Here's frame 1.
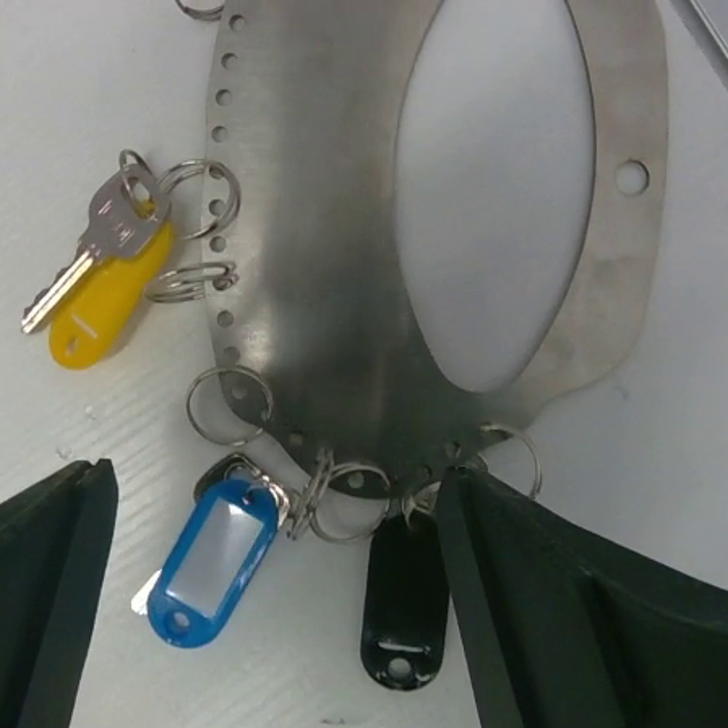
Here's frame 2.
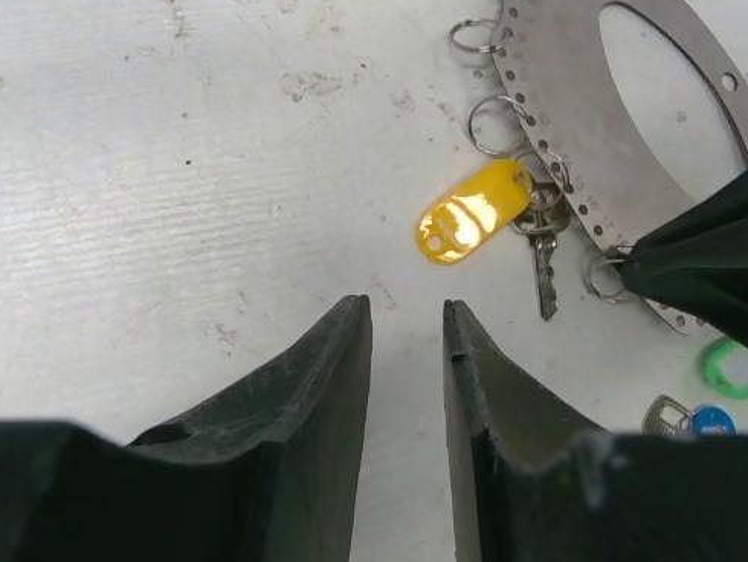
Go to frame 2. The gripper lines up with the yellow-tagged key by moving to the right.
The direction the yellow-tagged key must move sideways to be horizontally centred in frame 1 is right.
